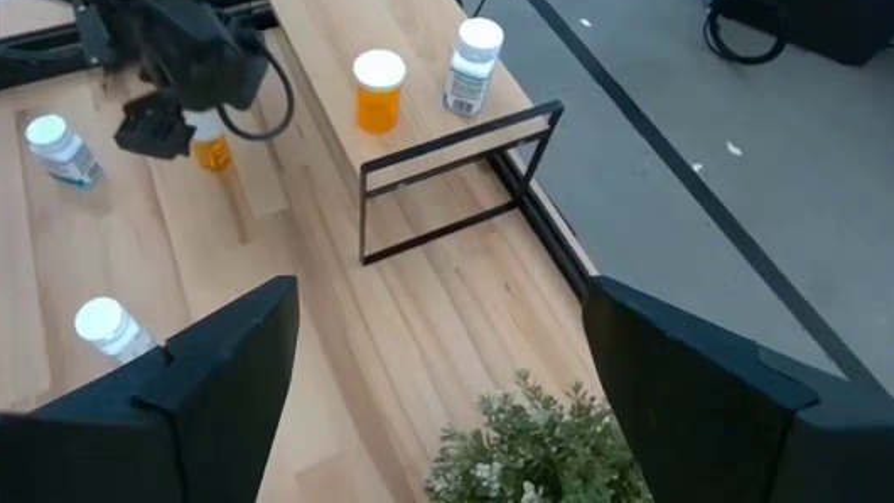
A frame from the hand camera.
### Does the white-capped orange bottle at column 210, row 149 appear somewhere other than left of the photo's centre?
no

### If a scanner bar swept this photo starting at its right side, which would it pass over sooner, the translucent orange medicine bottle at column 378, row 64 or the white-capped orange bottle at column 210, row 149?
the translucent orange medicine bottle

